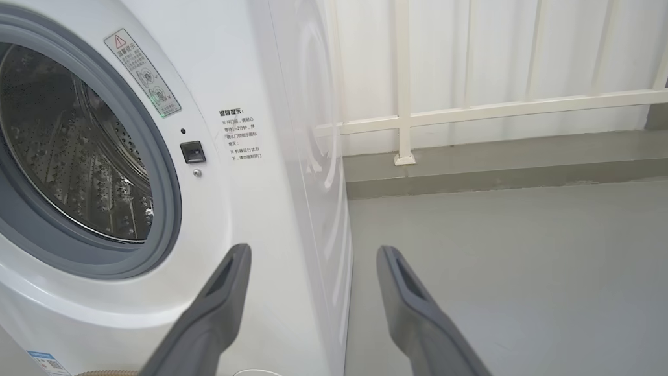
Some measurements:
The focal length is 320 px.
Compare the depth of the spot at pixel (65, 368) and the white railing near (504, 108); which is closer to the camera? the spot at pixel (65, 368)
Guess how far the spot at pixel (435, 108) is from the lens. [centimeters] 108 cm
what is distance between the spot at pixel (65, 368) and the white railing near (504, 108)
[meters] 1.27 m
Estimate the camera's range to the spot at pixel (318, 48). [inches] 18 in
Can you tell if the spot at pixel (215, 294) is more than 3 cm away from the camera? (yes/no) yes
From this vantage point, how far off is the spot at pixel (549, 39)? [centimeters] 98 cm
